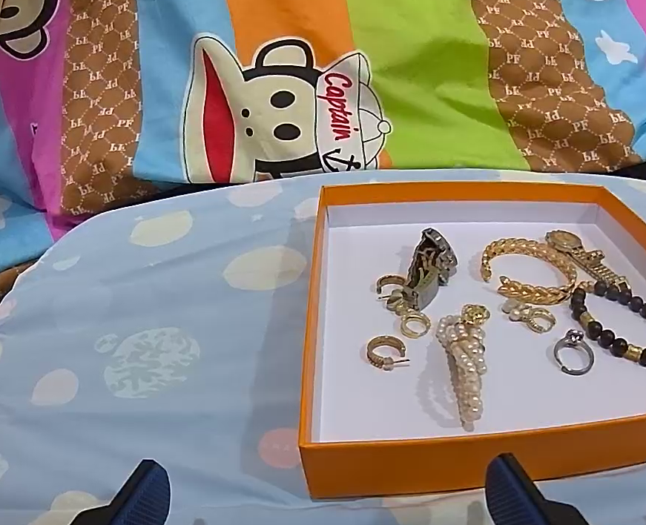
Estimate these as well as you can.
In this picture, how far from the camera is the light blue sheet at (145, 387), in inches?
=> 7.7 inches
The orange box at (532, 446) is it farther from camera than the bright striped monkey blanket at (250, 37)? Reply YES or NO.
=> NO
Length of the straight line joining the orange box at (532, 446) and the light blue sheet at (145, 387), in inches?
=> 6.5 inches
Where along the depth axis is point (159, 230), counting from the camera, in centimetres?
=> 33.6 centimetres
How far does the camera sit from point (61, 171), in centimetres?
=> 46.9 centimetres
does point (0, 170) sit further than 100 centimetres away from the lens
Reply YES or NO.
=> NO
